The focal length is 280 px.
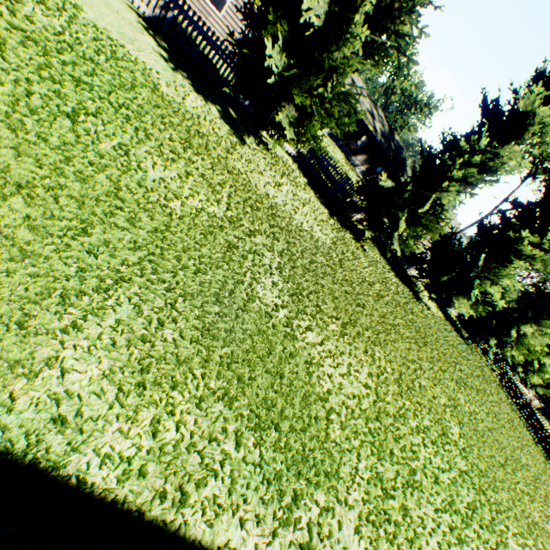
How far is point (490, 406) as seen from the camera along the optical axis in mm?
15625

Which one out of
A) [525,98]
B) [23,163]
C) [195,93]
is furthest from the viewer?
[525,98]

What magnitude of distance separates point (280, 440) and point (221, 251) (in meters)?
3.25

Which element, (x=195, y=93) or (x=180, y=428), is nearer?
(x=180, y=428)

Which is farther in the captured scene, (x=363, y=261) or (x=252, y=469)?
(x=363, y=261)

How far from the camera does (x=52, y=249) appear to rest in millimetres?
2988

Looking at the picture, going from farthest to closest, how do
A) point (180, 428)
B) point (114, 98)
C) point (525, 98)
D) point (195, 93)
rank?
point (525, 98)
point (195, 93)
point (114, 98)
point (180, 428)

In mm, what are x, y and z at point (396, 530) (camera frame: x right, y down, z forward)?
(1935, 4067, 4375)

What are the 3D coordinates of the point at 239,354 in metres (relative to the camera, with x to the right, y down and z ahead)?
(-0.53, 1.18, 4.07)

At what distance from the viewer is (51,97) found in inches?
163

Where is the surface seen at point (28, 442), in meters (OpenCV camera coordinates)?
(-1.87, 1.27, 2.09)

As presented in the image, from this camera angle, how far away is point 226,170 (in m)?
7.20

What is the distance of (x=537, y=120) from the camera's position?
399 inches

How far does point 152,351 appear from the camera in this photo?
3.21 metres

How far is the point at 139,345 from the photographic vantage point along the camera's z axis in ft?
10.2

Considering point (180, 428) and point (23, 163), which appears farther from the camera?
point (23, 163)

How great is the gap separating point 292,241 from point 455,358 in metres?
13.7

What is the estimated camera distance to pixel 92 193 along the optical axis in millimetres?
3736

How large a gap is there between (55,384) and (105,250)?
161 cm

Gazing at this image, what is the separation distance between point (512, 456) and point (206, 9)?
2688 centimetres

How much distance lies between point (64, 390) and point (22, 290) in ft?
3.34

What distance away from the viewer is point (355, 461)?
4.74 metres

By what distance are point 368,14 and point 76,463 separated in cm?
1172
